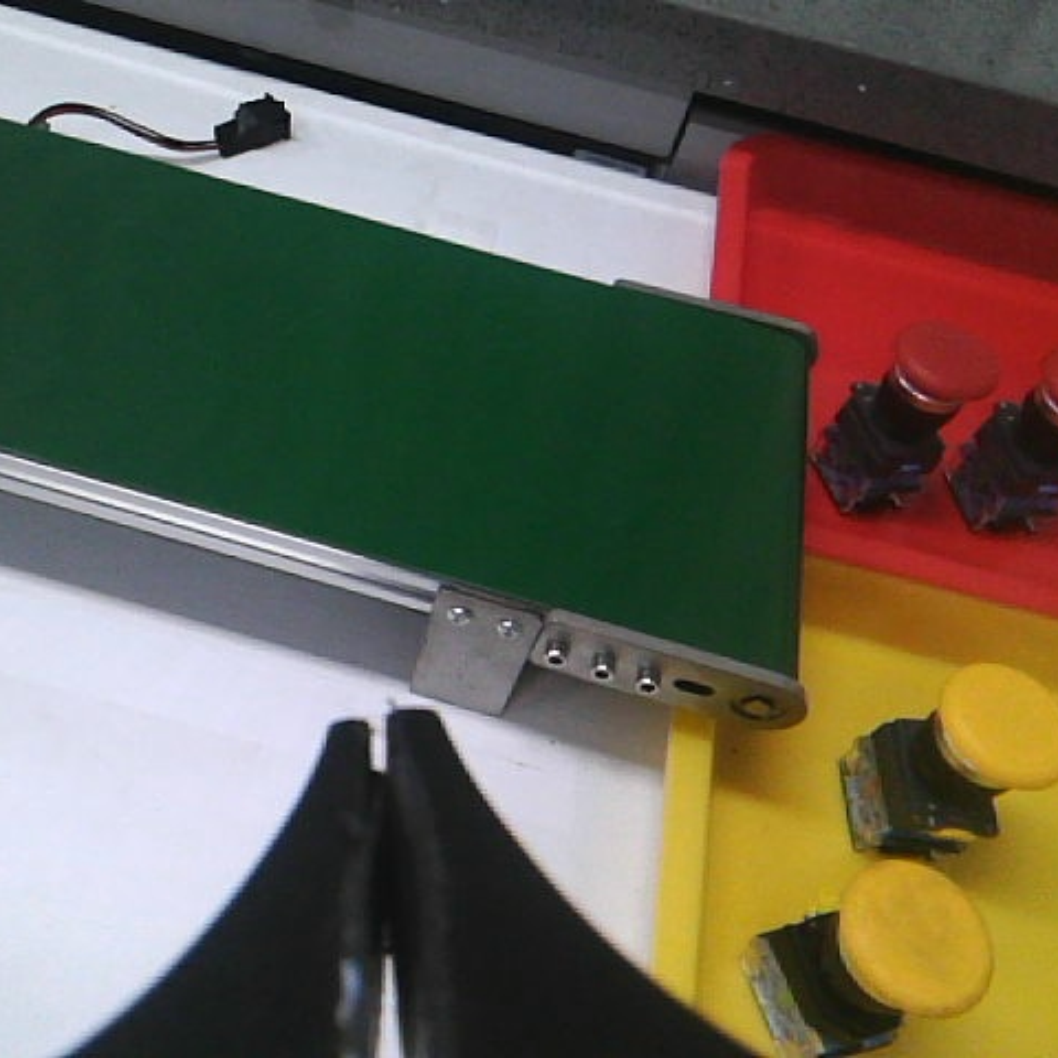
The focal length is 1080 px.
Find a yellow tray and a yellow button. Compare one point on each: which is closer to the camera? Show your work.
Yellow tray: pixel (774, 858), depth ≈ 36.2 cm
Yellow button: pixel (913, 937), depth ≈ 27.6 cm
Compare the depths: 27.6 < 36.2
Closer: yellow button
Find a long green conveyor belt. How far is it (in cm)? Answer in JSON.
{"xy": [433, 413], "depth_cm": 37.0}
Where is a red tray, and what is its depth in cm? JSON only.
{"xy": [854, 243], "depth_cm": 54.8}
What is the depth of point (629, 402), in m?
0.38
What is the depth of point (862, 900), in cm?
28.1
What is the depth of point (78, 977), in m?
0.32
